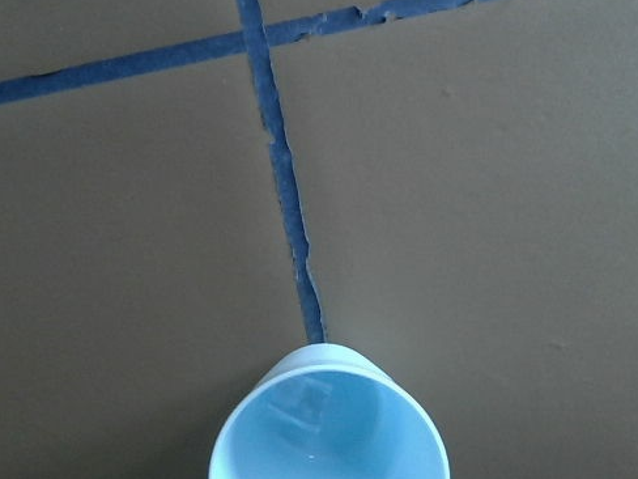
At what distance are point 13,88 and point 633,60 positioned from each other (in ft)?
0.914

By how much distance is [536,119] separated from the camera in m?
0.273

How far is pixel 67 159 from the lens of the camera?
0.272 m

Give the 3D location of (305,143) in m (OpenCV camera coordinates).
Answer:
(-0.006, -0.043, 0.273)

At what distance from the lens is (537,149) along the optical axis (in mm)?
274

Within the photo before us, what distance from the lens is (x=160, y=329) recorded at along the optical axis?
27.6cm

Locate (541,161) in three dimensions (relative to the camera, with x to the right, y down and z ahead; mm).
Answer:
(101, -35, 274)

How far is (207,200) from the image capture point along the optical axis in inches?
10.78

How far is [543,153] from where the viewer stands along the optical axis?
27.4cm

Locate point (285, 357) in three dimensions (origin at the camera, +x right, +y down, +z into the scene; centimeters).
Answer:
(-1.5, 5.4, 27.6)

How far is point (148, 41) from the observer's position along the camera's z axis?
0.270 metres

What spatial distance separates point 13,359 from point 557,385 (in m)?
0.250

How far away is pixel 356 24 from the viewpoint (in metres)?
0.271

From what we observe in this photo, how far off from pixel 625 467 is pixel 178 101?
0.265 metres

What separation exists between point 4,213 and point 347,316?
6.40 inches

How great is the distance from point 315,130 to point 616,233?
14.4cm

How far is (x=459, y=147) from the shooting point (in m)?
0.274

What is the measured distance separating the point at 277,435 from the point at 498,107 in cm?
17.7
